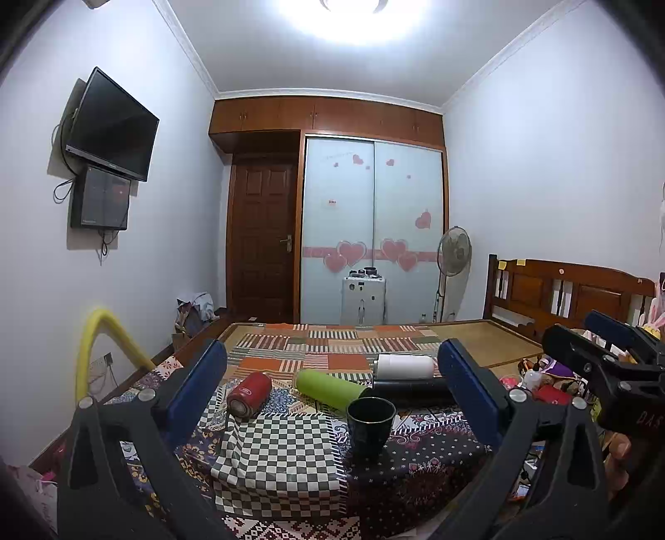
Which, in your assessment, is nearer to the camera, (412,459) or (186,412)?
(186,412)

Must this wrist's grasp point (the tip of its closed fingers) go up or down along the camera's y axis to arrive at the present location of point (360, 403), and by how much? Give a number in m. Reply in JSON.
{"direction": "down", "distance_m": 0.175}

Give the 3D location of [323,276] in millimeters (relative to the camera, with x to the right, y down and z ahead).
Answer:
(-88, 81, 2430)

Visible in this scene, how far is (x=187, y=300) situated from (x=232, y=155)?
1.86 meters

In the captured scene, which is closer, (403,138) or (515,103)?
(515,103)

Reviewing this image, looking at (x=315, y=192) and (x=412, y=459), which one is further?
(x=315, y=192)

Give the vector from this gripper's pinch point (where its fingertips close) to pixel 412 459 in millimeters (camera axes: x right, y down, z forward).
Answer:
(121, 259, 165)

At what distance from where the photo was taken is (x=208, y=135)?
2.19 metres

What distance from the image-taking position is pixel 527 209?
4.234ft

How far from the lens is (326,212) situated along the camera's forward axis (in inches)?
94.11

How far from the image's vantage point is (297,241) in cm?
235.8

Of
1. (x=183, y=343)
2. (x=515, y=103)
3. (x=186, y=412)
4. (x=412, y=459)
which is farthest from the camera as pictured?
(x=183, y=343)

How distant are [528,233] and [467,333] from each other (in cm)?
78.2

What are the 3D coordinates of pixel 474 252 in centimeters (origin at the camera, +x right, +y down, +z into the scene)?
(123.7, -12.9, 200.5)

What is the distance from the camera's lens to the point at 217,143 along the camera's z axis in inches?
96.31

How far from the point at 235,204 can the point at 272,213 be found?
1.590ft

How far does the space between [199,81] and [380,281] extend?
2.48 m

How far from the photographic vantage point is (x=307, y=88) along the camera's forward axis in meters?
2.15

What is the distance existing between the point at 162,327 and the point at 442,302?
8.085 feet

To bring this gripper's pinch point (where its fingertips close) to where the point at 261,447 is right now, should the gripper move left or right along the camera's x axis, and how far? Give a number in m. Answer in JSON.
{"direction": "left", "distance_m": 0.116}

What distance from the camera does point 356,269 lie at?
2.44 m

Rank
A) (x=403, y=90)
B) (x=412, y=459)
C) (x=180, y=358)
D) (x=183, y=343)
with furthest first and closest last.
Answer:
1. (x=403, y=90)
2. (x=183, y=343)
3. (x=180, y=358)
4. (x=412, y=459)

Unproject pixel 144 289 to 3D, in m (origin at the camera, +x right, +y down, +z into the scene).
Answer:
(-1.244, 0.144, 1.344)

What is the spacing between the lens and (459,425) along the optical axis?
1.207ft

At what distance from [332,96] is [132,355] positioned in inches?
111.01

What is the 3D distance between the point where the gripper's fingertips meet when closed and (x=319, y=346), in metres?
1.20

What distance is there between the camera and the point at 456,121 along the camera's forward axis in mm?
2063
